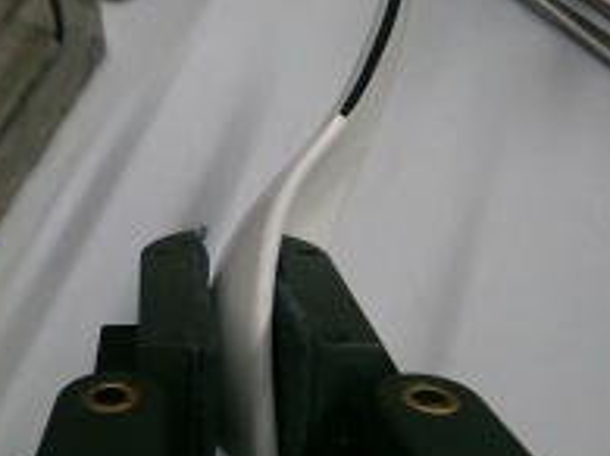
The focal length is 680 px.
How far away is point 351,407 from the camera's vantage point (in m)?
0.079

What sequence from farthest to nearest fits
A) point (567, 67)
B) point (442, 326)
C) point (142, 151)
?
point (567, 67), point (142, 151), point (442, 326)

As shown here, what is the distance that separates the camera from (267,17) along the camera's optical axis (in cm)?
28.7

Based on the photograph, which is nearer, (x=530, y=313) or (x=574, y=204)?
(x=530, y=313)

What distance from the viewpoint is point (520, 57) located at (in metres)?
0.286

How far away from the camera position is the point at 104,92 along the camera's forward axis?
0.256m

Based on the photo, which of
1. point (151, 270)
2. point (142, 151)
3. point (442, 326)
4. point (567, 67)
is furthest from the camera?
point (567, 67)

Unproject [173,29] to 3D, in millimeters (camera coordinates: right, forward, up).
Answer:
(-55, 278, 82)

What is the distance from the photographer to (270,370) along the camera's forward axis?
9.0 cm

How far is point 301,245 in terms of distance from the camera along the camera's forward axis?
11.0 centimetres

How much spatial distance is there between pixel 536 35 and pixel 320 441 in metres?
0.252

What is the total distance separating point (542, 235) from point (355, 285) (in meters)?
0.066

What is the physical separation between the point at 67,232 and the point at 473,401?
17.6 centimetres

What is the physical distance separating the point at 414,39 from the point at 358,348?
23.0 centimetres

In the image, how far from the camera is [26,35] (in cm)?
19.9

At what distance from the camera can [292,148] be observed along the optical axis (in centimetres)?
25.0

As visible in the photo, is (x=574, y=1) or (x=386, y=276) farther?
(x=574, y=1)

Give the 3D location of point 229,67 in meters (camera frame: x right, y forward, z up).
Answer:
(-0.030, 0.270, 0.064)

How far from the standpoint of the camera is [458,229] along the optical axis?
239 millimetres

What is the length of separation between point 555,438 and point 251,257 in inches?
5.50

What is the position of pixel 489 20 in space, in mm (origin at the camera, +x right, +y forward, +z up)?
(72, 296, 84)

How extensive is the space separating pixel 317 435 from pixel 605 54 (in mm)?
250
